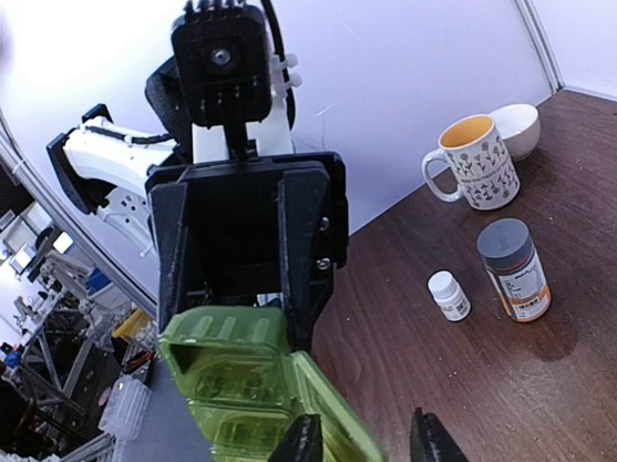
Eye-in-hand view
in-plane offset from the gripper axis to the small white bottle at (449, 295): 96 mm to the right and 142 mm down
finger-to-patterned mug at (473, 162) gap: 444 mm
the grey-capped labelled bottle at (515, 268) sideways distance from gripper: 139 mm to the right
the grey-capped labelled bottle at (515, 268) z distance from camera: 321 mm
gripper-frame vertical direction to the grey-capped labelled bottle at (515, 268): down
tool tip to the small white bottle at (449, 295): 328 mm
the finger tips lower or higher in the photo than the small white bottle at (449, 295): lower
